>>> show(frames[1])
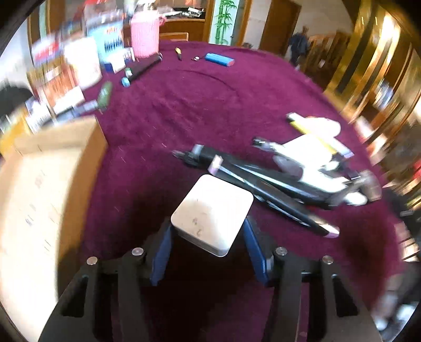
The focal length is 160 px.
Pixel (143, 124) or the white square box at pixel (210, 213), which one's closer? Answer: white square box at pixel (210, 213)
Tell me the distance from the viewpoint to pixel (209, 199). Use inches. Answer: 4.5
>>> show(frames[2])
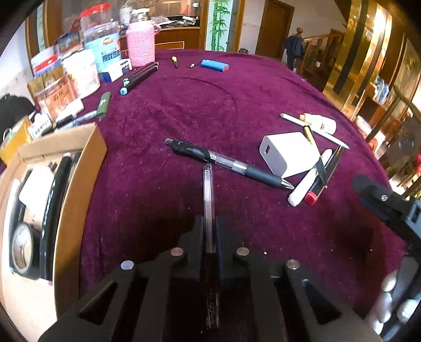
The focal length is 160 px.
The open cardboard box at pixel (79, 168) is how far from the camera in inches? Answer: 4.0
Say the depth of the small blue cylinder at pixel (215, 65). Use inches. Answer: 13.4
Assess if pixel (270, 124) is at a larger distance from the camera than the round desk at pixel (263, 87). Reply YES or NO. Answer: NO
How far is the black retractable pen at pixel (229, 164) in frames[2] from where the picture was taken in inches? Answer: 6.2
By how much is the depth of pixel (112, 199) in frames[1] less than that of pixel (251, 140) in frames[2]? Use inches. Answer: 2.7
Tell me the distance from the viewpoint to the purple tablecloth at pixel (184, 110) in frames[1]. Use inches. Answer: 8.0
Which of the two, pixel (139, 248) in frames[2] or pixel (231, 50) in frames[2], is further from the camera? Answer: pixel (231, 50) in frames[2]
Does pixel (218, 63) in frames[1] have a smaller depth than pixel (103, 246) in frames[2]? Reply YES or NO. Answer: NO
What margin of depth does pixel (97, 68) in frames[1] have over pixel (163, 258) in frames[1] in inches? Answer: 5.9
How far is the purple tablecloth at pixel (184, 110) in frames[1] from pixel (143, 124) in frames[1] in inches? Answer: 2.3
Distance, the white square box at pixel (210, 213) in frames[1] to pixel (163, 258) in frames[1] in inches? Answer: 1.7
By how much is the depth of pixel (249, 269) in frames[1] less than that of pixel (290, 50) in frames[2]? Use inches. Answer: 73.5
